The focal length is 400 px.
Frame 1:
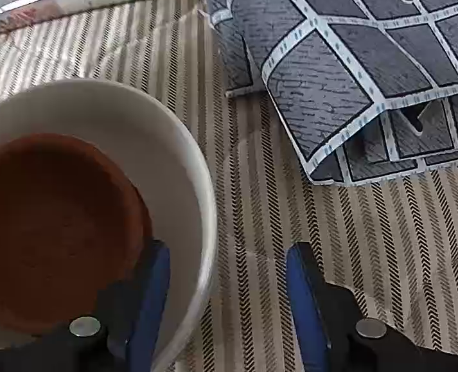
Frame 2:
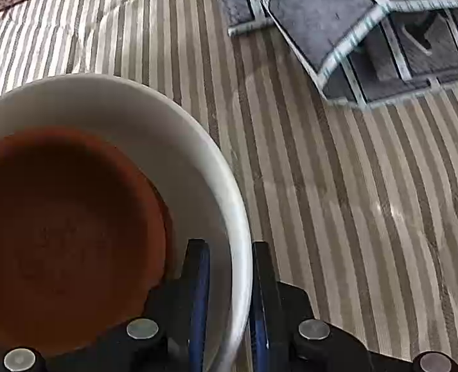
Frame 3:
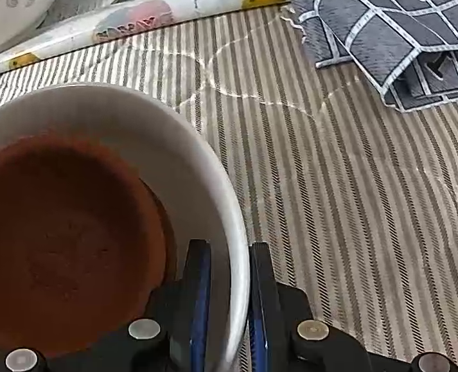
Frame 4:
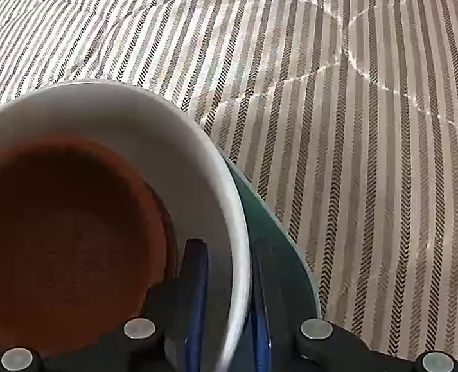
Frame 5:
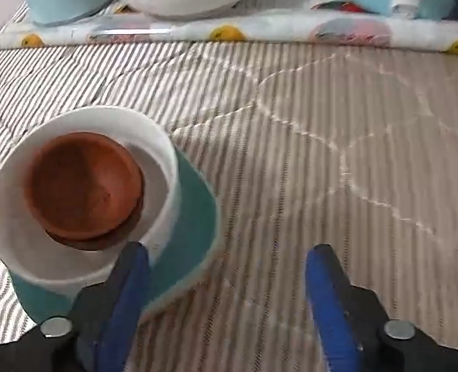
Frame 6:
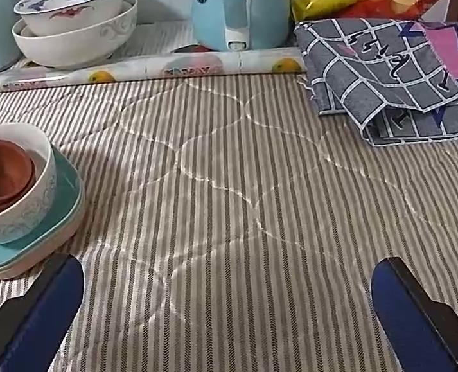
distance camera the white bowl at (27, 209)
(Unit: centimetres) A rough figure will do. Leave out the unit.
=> 28
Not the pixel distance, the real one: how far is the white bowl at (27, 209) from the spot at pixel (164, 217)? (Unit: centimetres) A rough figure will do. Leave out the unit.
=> 12
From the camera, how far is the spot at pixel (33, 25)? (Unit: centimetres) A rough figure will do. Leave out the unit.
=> 46
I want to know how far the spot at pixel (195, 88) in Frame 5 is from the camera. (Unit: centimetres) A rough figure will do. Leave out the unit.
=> 35
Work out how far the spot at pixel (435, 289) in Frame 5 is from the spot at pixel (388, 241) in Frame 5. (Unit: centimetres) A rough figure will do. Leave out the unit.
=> 5
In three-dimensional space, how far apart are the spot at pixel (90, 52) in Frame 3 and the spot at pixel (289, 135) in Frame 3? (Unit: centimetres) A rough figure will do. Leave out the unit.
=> 22
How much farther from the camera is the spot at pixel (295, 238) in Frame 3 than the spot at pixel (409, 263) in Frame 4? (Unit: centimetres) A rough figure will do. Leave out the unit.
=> 8
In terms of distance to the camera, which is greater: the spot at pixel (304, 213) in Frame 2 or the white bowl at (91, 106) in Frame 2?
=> spot at pixel (304, 213) in Frame 2
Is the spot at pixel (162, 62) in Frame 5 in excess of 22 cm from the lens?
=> yes
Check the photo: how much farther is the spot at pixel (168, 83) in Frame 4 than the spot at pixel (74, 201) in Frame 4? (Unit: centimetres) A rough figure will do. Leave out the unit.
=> 8
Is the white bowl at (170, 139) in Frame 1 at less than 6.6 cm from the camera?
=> no
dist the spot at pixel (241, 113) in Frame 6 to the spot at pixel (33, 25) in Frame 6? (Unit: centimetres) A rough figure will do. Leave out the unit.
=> 31
